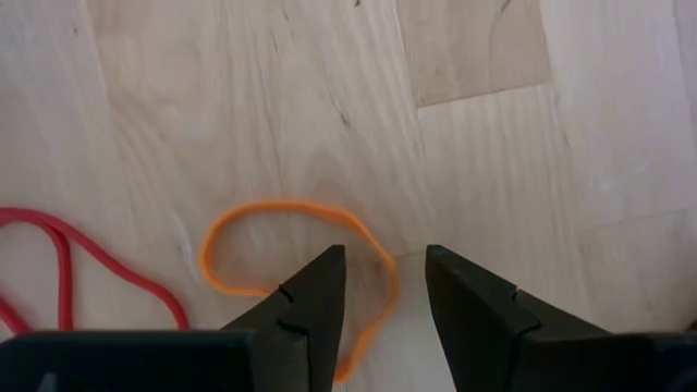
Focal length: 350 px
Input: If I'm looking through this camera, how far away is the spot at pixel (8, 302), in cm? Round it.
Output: Around 11 centimeters.
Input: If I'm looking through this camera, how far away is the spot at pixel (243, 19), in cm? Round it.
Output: Around 11 centimeters.
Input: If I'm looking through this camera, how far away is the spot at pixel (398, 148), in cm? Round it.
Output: Around 12 centimeters.
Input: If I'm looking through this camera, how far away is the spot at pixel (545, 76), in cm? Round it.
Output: Around 12 centimeters.
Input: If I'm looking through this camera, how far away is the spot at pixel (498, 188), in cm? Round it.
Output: Around 12 centimeters.
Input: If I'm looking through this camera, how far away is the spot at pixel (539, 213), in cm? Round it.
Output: Around 12 centimeters.
